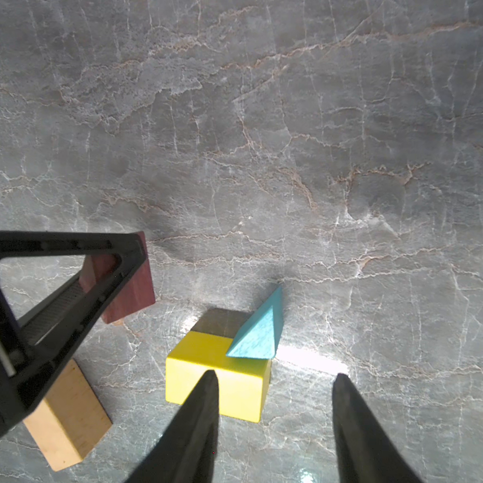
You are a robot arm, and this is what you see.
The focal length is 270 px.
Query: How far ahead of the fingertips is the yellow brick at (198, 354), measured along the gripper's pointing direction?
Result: 2.1 in
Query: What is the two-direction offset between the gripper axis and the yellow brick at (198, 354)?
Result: left by 1.8 in / down by 1.8 in
